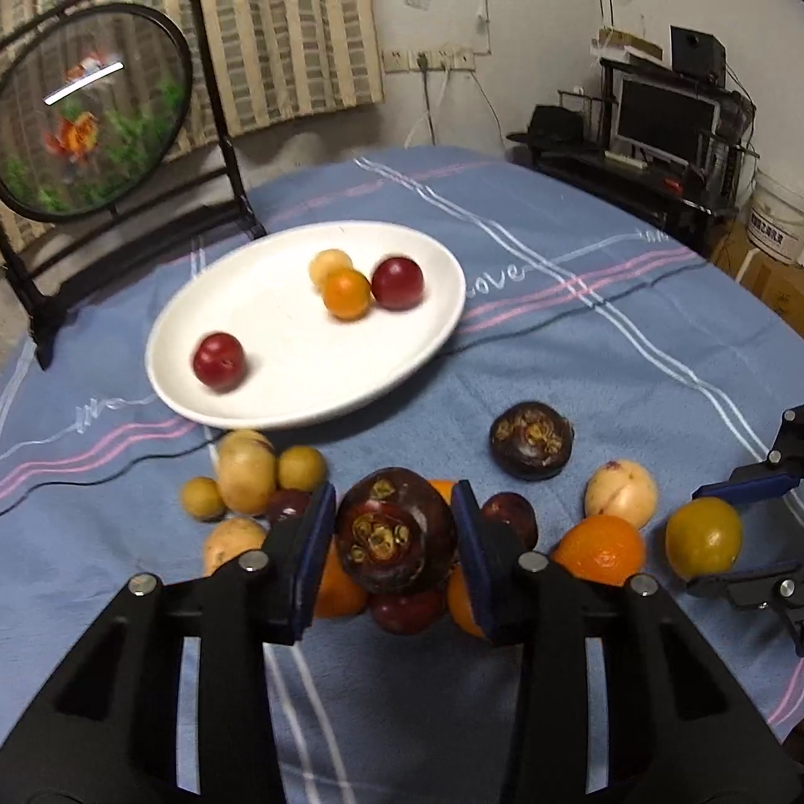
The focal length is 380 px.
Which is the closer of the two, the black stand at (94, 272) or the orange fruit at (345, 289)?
orange fruit
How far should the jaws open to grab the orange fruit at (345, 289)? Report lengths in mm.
36
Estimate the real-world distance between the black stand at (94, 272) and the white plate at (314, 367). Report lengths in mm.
397
